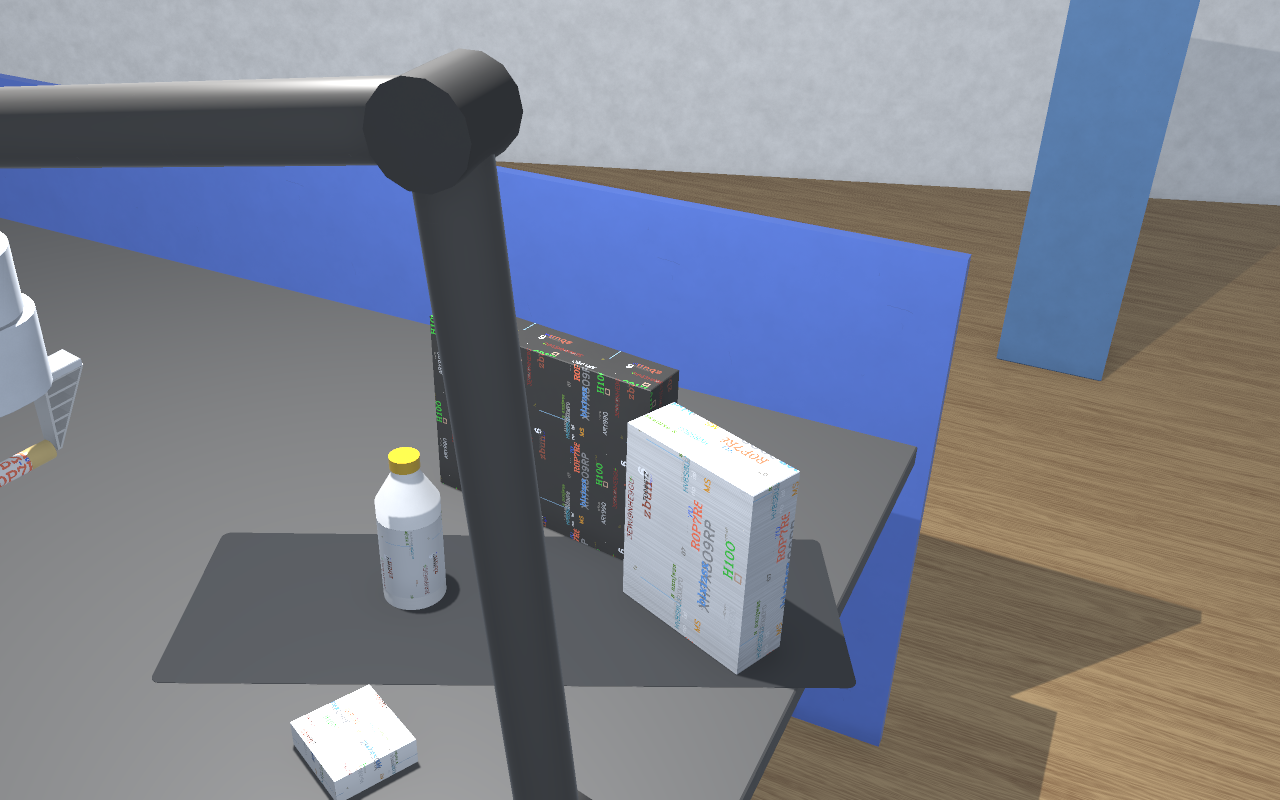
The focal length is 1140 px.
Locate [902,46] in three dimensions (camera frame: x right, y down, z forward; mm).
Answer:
(920, -1239, 4009)

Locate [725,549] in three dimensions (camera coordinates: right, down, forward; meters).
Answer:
(0.078, 0.136, 1.042)

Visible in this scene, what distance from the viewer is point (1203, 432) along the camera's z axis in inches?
107.00

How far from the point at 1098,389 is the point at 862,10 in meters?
1.75

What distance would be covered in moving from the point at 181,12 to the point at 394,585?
3701mm

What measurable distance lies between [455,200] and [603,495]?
0.70 metres

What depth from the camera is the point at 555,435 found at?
47.96 inches

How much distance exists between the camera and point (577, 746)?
3.304 feet

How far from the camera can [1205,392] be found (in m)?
2.89

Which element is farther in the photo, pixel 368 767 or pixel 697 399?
pixel 697 399

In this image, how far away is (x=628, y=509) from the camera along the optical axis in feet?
3.73

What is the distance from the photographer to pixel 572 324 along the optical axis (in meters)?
1.71

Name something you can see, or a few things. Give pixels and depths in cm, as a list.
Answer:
- bottle [410,534]: 111.3 cm

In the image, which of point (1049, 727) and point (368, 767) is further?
point (1049, 727)

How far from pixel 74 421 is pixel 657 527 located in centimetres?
82.1

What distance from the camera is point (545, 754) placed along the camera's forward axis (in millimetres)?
710

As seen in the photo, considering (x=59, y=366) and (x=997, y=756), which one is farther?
(x=997, y=756)

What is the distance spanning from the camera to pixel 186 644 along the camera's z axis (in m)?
1.10
